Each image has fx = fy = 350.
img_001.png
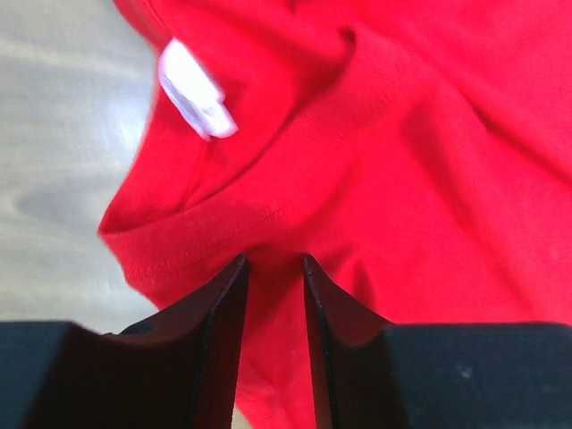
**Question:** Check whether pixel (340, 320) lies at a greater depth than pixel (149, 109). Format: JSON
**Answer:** {"value": false}

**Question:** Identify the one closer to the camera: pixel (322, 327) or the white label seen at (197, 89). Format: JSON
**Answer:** {"value": "pixel (322, 327)"}

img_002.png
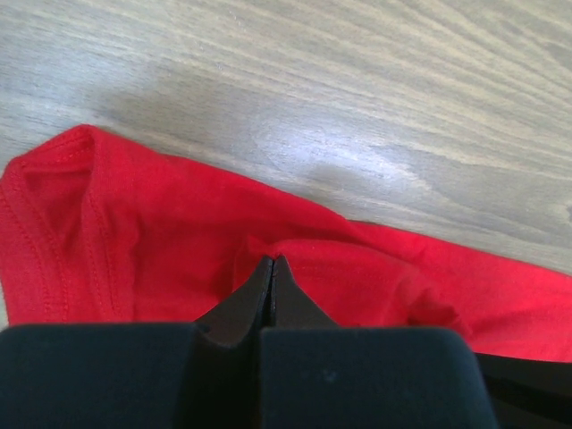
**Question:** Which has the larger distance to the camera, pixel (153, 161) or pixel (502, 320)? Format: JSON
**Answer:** {"value": "pixel (502, 320)"}

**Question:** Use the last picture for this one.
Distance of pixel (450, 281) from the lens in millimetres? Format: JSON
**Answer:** {"value_mm": 243}

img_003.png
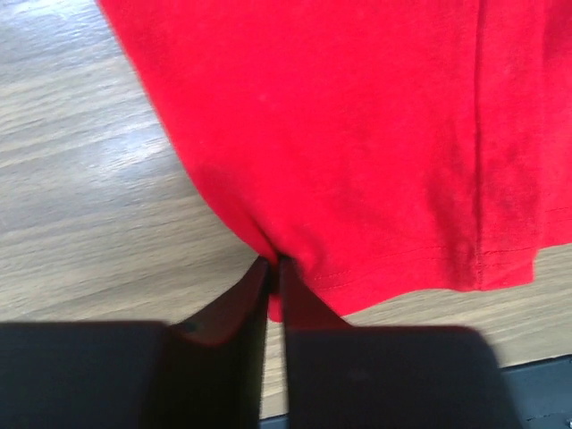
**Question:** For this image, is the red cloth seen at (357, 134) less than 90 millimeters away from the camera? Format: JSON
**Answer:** {"value": false}

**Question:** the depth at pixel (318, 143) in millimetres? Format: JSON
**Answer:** {"value_mm": 121}

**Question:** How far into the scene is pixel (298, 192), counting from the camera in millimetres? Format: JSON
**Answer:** {"value_mm": 129}

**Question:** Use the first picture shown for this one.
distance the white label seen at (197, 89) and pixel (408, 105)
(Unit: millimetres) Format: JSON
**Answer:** {"value_mm": 79}

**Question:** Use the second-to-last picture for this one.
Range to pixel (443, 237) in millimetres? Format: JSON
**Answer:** {"value_mm": 232}

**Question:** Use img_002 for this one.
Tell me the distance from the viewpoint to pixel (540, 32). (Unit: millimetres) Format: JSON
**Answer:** {"value_mm": 217}

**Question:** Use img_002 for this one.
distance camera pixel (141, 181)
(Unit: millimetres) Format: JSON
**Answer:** {"value_mm": 154}

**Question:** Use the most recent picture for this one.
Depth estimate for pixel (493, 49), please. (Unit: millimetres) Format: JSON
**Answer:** {"value_mm": 111}

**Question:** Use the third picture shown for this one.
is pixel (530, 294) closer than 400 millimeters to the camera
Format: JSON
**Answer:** {"value": true}

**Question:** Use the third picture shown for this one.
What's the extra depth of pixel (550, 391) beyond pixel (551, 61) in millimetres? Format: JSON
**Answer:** {"value_mm": 130}

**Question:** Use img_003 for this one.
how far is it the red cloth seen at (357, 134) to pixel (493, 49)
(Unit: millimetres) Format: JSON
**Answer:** {"value_mm": 50}

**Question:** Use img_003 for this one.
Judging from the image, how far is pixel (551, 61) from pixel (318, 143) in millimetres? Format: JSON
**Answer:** {"value_mm": 80}

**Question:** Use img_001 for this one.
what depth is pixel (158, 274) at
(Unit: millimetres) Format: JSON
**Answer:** {"value_mm": 138}

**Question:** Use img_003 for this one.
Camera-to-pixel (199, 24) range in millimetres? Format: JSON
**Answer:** {"value_mm": 97}

